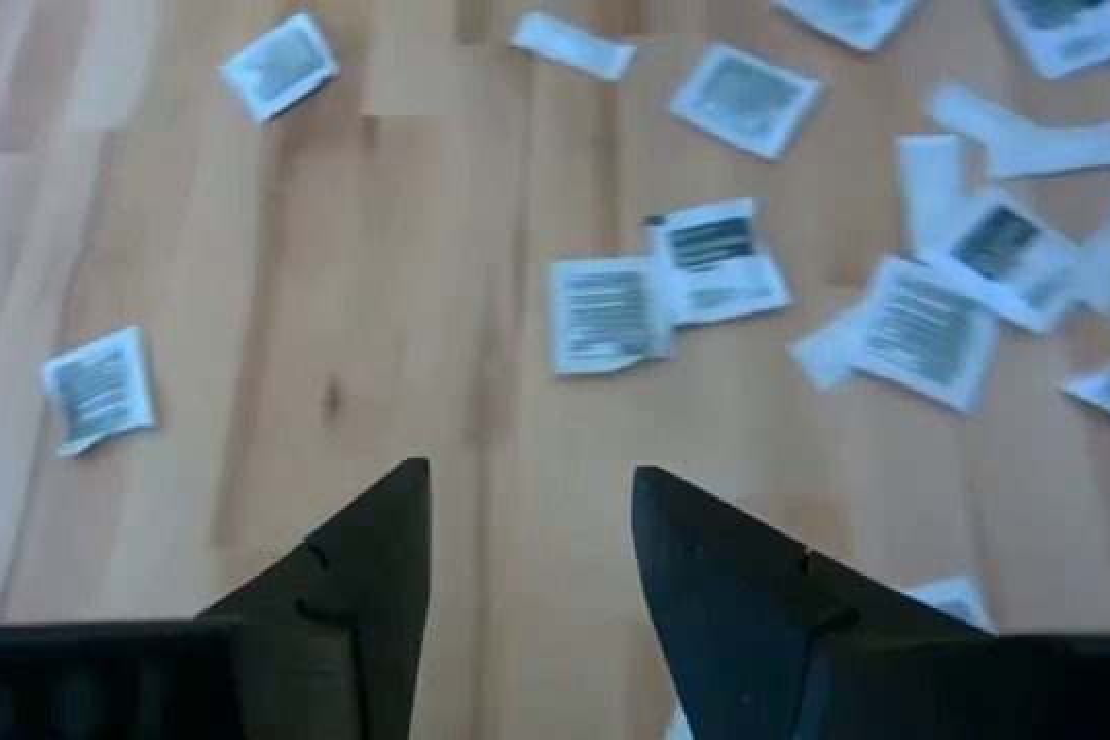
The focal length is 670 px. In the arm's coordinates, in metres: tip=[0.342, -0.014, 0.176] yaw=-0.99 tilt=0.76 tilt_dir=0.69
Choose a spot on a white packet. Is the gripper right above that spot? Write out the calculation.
White packet: at (95, 379)
Going straight down, the gripper lands at: (551, 591)
Gap right in the picture ≈ -0.212 m
Gap up in the picture ≈ 0.098 m
Picture right, in the arm's axes = (cos(yaw), sin(yaw)) = (cos(-0.99), sin(-0.99)) = (0.549, -0.836)
Picture up, in the arm's axes = (-sin(yaw), cos(yaw)) = (0.836, 0.549)
Move = gap right × picture right + gap up × picture up = -0.212 × (0.549, -0.836) + 0.098 × (0.836, 0.549) = (-0.034, 0.231) m
Target = tip + move = (0.342, -0.014) + (-0.034, 0.231) = (0.308, 0.217) m
Distance to move = √((-0.034)² + 0.231²) = 0.233 m
Lined up (within 0.02 m)? 0.233 ≥ 0.02, so no
